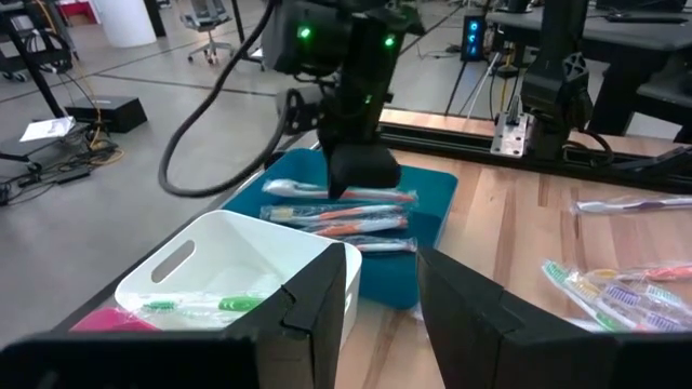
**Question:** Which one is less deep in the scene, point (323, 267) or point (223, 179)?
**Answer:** point (323, 267)

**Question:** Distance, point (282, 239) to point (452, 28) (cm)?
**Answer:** 556

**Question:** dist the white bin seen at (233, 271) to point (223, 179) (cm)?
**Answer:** 193

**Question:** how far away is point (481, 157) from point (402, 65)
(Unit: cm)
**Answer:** 364

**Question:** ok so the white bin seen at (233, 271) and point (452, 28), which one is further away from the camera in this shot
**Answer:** point (452, 28)

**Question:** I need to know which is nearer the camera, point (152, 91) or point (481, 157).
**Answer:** point (481, 157)

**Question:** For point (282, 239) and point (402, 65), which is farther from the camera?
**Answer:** point (402, 65)

